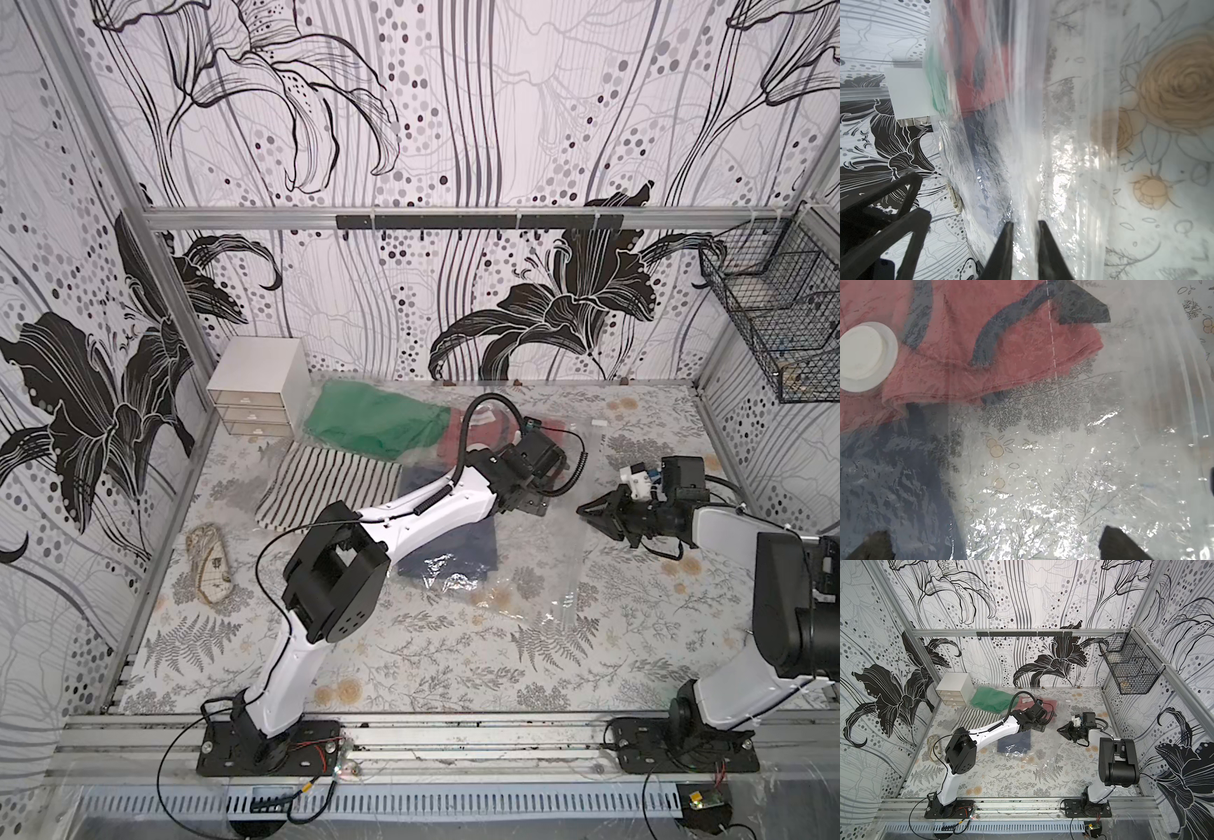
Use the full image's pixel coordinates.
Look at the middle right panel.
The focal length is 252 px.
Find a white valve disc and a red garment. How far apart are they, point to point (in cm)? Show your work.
White valve disc: pixel (864, 358), depth ≈ 18.0 cm
Red garment: pixel (978, 288), depth ≈ 20.6 cm
Offset in the image plane ≈ 9.8 cm
Depth offset = 20.6 - 18.0 = 2.6 cm
Straight-line distance = √(offset in the image plane² + depth offset²) = √(9.8² + 2.6²) = 10.1 cm
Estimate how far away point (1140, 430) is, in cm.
20.7
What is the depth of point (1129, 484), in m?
0.199
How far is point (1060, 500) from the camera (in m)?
0.198
